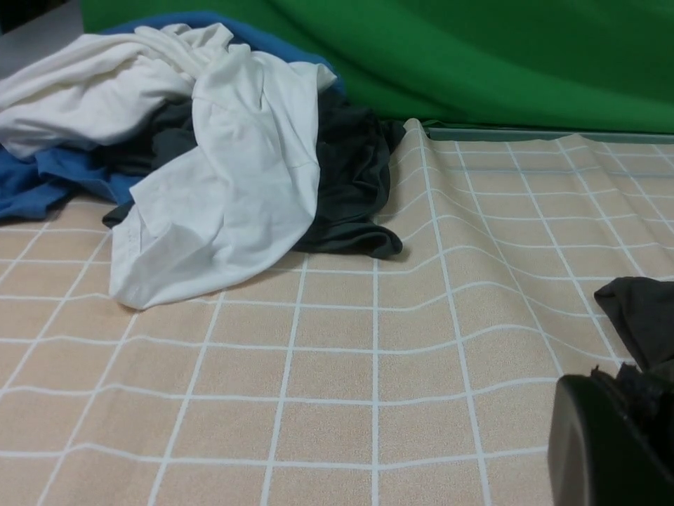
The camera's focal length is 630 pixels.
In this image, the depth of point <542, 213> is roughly 485 mm.
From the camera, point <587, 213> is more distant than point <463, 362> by 141 mm.
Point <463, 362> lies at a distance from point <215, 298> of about 156 mm.
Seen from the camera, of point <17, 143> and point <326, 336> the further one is point <17, 143>.
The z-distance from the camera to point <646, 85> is 624 mm.
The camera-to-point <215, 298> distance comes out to 394 mm.
